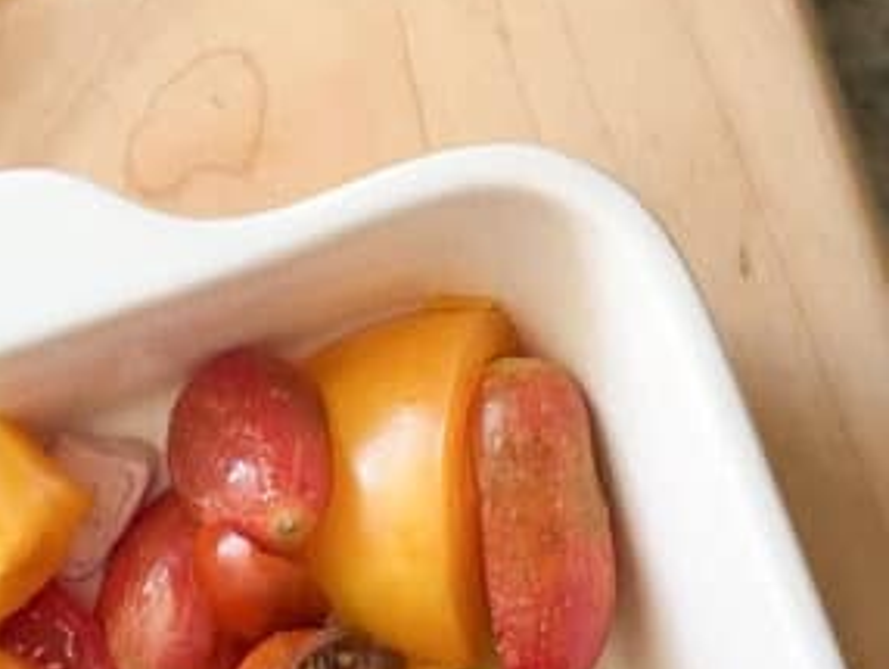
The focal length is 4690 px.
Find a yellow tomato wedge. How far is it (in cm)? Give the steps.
Location: (405, 477)
Edges: (402, 651), (411, 309)
Size in pixels = √((411 - 402)² + (651 - 309)²) = 342 px
Physical size ≈ 4.2 cm
Distance from the camera = focal length × physical size / size in pixels = 4690 × 4.2 / 342 = 57.6 cm
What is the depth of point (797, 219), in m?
0.610
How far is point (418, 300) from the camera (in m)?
0.582
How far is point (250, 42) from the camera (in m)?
0.615
